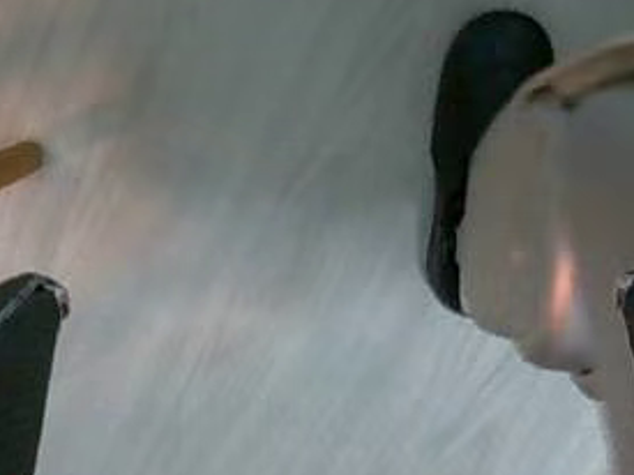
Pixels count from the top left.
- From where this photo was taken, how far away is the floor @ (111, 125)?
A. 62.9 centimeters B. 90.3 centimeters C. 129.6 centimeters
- A.
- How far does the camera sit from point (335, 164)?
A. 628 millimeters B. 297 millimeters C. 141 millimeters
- A.
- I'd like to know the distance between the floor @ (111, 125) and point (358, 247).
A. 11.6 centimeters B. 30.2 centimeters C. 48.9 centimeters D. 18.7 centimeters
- D.
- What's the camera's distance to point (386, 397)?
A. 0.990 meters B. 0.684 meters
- B.
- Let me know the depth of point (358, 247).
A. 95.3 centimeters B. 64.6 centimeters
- B.
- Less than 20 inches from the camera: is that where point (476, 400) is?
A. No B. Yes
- A.
